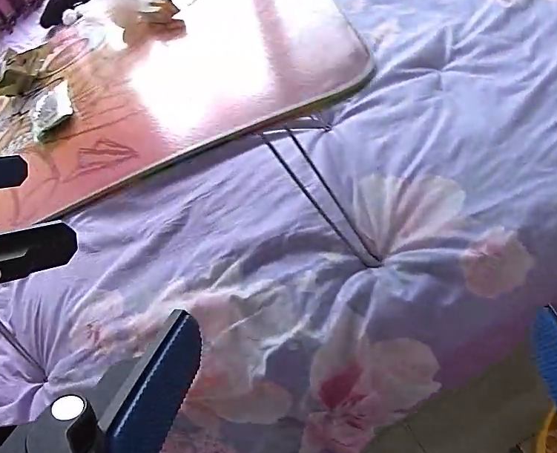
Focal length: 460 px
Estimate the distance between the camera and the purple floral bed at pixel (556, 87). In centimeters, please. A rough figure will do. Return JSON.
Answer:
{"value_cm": 49}
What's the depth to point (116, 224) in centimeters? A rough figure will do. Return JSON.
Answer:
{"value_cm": 66}
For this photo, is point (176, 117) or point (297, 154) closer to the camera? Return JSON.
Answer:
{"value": "point (176, 117)"}
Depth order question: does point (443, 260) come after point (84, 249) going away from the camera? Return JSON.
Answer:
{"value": false}
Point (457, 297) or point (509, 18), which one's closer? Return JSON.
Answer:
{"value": "point (457, 297)"}
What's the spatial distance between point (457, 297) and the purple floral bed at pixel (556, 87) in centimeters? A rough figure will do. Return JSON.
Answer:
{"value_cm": 31}
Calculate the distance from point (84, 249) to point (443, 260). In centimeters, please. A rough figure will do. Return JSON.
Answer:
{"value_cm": 51}
